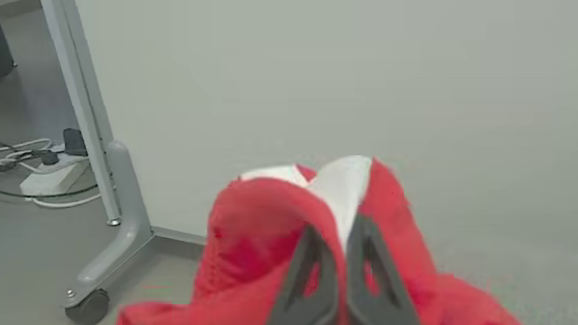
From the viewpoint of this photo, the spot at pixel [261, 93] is 71.7 centimetres away.
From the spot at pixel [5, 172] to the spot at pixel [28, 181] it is 12.4 centimetres.
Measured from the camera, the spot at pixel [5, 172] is 131.8 centimetres away.
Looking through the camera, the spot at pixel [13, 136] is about 150.5 centimetres away.
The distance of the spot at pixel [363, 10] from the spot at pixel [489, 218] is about 31.4 centimetres.
